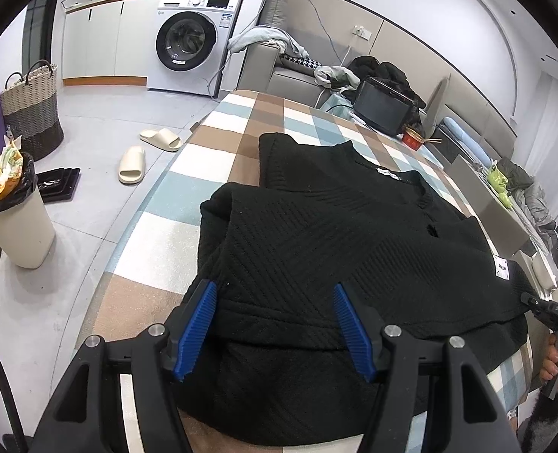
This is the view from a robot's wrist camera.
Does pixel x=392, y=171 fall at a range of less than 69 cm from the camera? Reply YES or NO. YES
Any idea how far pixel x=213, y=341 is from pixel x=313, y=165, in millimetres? 209 mm
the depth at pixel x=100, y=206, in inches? 25.4 in
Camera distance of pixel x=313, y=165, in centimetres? 25.4 cm
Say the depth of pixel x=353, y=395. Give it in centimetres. 10.7 cm
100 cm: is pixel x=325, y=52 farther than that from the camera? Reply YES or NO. YES
